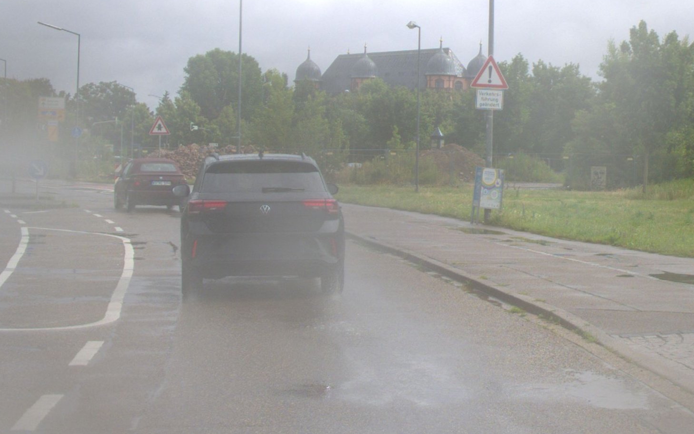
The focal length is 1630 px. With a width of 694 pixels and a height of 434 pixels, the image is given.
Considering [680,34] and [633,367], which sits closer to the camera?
[633,367]

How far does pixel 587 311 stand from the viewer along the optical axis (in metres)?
15.0

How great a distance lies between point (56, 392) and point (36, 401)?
53 cm

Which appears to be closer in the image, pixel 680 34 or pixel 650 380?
pixel 650 380

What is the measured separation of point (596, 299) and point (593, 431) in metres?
6.91

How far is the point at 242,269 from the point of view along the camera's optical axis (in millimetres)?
16736

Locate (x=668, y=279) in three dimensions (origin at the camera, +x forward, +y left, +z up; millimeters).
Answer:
(18427, -3647, -705)

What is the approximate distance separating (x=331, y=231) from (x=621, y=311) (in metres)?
3.35

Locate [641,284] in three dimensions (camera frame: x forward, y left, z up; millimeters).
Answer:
(17728, -3216, -735)

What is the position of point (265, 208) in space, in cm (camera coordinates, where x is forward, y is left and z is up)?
(1665, 83, 8)

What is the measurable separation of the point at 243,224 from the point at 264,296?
30.3 inches

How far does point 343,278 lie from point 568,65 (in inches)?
777

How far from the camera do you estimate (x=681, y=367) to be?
11521 millimetres

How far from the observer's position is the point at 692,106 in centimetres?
6267

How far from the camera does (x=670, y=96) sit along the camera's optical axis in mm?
62803

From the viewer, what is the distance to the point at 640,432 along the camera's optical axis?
9.00 metres

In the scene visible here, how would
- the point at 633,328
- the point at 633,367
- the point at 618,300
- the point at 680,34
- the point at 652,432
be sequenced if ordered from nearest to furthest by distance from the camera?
the point at 652,432, the point at 633,367, the point at 633,328, the point at 618,300, the point at 680,34

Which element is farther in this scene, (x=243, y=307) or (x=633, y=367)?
(x=243, y=307)

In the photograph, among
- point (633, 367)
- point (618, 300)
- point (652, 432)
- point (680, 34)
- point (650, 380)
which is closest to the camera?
point (652, 432)

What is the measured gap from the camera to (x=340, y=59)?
35858 millimetres

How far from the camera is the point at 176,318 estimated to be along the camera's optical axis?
54.6 feet

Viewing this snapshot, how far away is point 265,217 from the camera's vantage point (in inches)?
654

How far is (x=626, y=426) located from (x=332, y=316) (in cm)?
761
